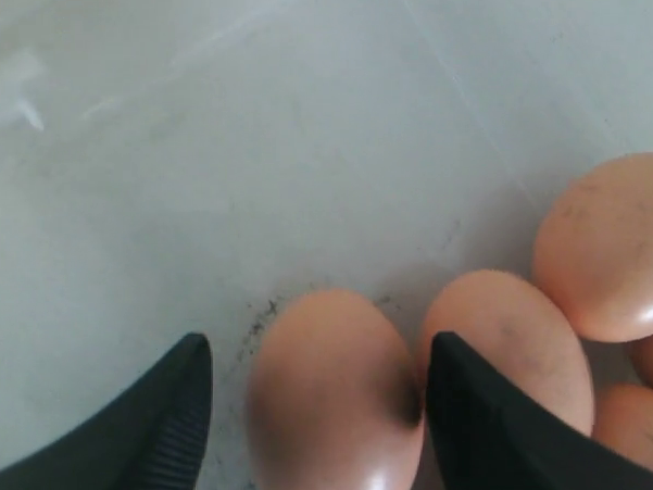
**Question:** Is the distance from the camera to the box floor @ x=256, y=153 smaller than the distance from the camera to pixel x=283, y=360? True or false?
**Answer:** False.

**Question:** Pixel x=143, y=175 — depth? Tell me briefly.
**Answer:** The camera depth at pixel x=143, y=175 is 6.1 inches.

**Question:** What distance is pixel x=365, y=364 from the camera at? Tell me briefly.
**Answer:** Pixel x=365, y=364 lies at roughly 4.7 inches from the camera.

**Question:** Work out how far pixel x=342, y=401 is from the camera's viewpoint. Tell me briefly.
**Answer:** The distance from the camera to pixel x=342, y=401 is 4.5 inches.

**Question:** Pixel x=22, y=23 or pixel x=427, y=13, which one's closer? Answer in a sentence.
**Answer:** Weighing pixel x=427, y=13 against pixel x=22, y=23 for camera distance, the nearer is pixel x=22, y=23.

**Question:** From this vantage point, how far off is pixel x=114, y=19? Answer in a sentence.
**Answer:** In this image, the depth of pixel x=114, y=19 is roughly 6.1 inches.

